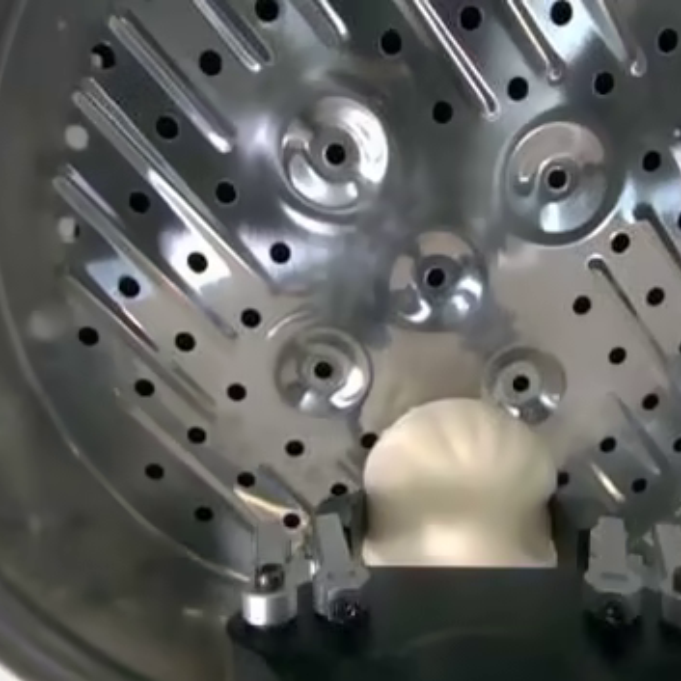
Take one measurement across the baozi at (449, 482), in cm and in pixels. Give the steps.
Physical span ≈ 6.9 cm
Edge pixels: (363, 482), (554, 482)
Span in the image = 554 - 363 = 191 px
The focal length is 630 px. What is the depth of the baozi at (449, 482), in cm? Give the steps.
Distance = focal length × physical span / span in the image = 630 × 6.9 / 191 = 22.8 cm
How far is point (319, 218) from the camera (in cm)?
20.6
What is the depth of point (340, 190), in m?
0.203
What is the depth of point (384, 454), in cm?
22.9
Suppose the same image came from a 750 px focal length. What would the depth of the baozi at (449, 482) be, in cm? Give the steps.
Distance = focal length × physical span / span in the image = 750 × 6.9 / 191 = 27.1 cm
